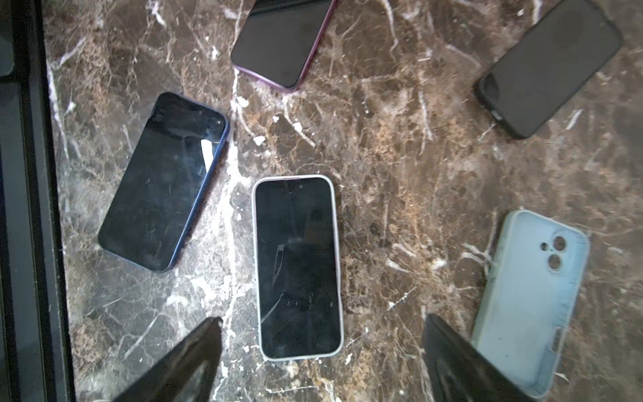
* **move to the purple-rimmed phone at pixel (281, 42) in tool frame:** left 3.6 cm / up 11.7 cm / forward 19.9 cm
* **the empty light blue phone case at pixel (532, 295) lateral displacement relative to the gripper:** right 20.4 cm
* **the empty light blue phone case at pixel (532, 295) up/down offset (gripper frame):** down 8.6 cm
